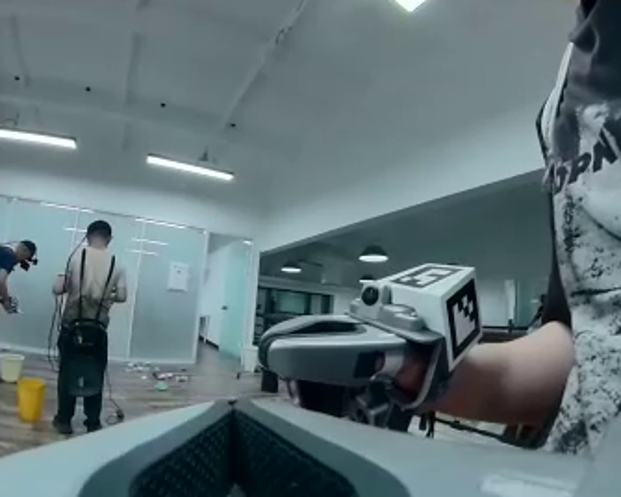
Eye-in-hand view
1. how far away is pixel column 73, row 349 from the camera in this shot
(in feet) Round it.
5
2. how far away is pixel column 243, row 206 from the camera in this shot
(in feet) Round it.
18
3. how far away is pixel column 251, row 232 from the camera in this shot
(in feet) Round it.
18
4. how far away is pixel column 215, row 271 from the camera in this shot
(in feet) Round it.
20
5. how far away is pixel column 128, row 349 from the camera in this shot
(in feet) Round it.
12
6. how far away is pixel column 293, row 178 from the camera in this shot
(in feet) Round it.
16
